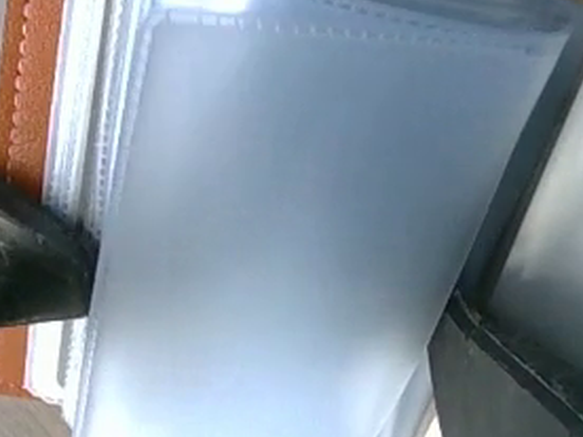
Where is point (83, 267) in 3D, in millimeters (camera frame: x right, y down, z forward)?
(-33, 8, 142)

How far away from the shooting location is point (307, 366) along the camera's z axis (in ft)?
0.459

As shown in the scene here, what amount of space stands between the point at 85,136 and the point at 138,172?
0.018 m

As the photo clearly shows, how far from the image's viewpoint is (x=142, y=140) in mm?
120

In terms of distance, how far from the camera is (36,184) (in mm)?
145

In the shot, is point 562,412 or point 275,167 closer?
point 562,412

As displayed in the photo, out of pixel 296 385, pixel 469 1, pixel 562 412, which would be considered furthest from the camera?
pixel 296 385

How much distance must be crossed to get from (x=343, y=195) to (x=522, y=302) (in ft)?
0.094

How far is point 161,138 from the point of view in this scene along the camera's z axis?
11.9 centimetres

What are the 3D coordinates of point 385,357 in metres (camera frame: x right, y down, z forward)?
(0.014, 0.021, 0.142)

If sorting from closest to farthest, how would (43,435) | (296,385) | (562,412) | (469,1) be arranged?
(562,412)
(469,1)
(296,385)
(43,435)

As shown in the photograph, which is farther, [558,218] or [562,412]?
[558,218]

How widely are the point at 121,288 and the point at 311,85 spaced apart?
1.59 inches

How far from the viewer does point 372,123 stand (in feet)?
0.391

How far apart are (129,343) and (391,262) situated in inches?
1.58

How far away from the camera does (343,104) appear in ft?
0.387

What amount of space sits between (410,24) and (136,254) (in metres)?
0.049

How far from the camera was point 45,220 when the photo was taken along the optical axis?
143 millimetres

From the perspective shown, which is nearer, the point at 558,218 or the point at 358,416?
the point at 558,218

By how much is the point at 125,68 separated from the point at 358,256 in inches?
1.63

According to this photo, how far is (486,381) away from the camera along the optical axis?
12.0cm

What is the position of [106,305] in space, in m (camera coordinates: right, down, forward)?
(-0.027, 0.013, 0.132)

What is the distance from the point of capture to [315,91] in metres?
0.117
